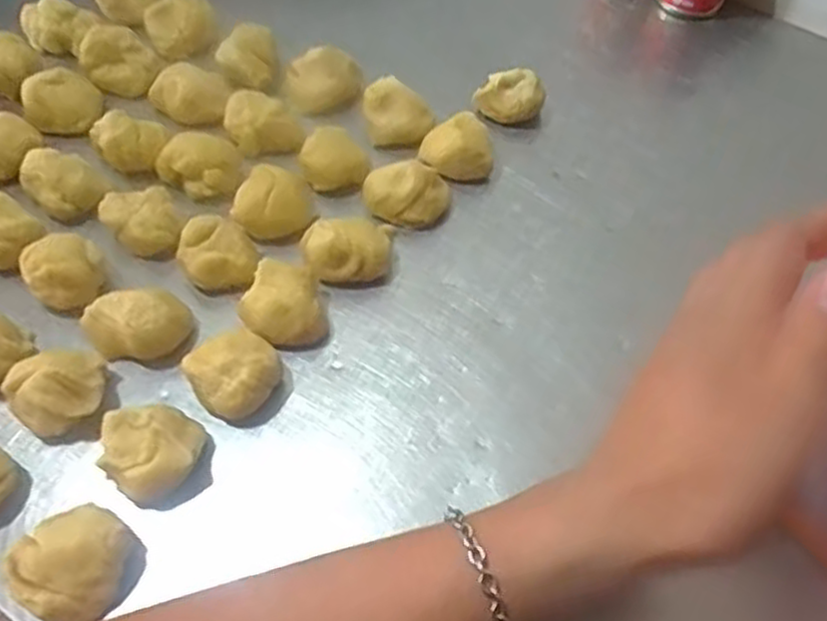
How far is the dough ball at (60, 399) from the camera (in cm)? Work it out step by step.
Edges: (0, 389), (106, 389)
Real span ≈ 4.9 cm
Apparent span = 106 − 0 = 106 px
Focal length ≈ 760 px
Depth = focal length × real span / apparent span = 760 × 4.9 / 106 = 35.1 cm
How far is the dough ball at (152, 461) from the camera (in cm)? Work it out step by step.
Edges: (99, 440), (208, 439)
Real span ≈ 4.8 cm
Apparent span = √((208 − 99)² + (440 − 439)²) = 109 px
Depth = focal length × real span / apparent span = 760 × 4.8 / 109 = 33.5 cm
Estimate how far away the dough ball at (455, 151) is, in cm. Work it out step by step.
Edges: (417, 151), (493, 151)
Real span ≈ 4.5 cm
Apparent span = 493 − 417 = 76 px
Depth = focal length × real span / apparent span = 760 × 4.5 / 76 = 45.0 cm
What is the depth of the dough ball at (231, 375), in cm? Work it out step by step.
Edges: (201, 404), (275, 348)
Real span ≈ 4.4 cm
Apparent span = √((275 − 201)² + (404 − 348)²) = 93 px
Depth = focal length × real span / apparent span = 760 × 4.4 / 93 = 36.0 cm
